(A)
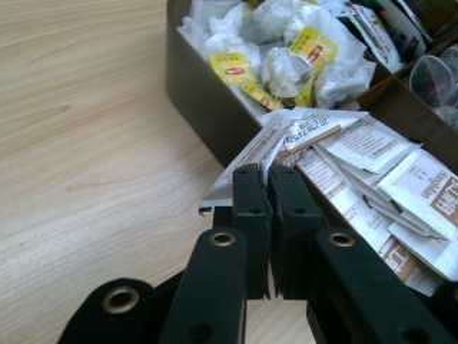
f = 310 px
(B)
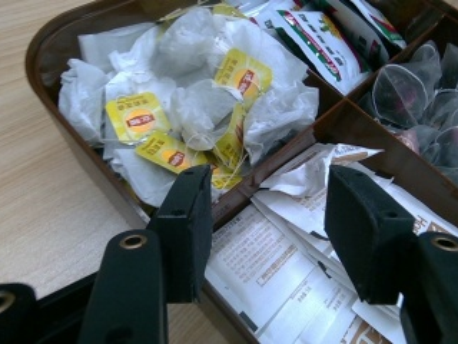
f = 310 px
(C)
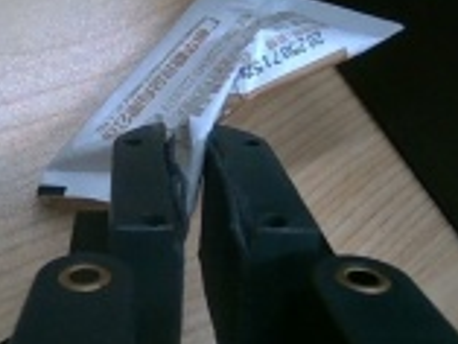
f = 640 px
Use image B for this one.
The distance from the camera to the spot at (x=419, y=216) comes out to 16.1 cm.
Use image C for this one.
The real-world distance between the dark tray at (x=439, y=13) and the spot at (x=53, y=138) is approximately 7.6 cm.
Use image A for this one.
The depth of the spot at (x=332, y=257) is 6.4 cm.
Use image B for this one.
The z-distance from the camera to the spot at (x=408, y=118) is 18.8 cm.
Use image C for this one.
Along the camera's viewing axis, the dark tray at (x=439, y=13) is 12.2 cm out.
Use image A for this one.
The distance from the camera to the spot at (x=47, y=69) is 22.2 cm.
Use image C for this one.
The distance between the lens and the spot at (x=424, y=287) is 14.5 cm.
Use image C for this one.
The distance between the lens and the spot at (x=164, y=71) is 11.9 cm.
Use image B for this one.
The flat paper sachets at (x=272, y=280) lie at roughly 15.1 cm from the camera.
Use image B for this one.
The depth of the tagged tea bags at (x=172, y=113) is 15.6 cm.
